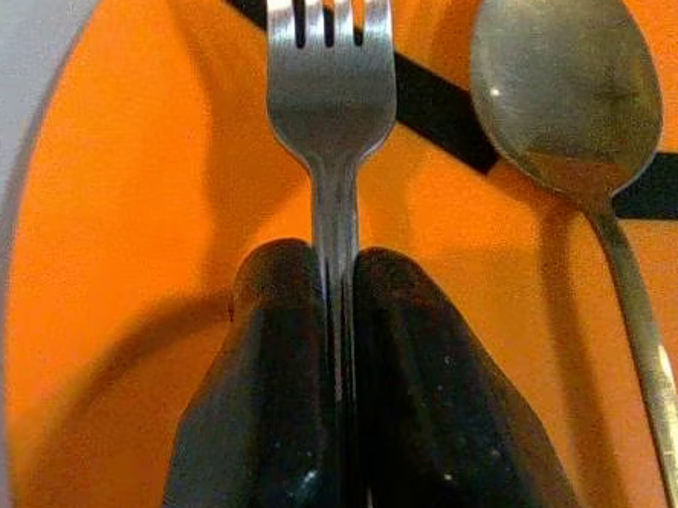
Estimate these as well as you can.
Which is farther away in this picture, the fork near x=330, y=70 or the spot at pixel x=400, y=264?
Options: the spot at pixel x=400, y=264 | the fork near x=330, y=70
the fork near x=330, y=70
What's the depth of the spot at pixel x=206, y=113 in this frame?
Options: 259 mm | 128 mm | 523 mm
128 mm
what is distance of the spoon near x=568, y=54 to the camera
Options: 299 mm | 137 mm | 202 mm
137 mm
